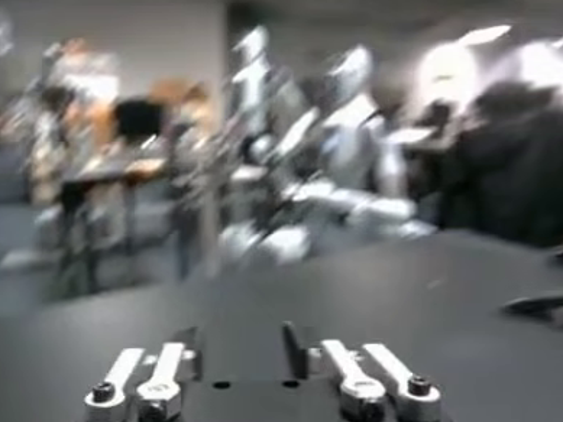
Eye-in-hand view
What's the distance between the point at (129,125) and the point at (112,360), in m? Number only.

3.611

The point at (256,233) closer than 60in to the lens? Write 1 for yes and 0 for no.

0

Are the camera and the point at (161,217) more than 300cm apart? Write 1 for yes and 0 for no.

1

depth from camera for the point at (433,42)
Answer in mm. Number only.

7179

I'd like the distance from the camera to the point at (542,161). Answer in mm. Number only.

2124

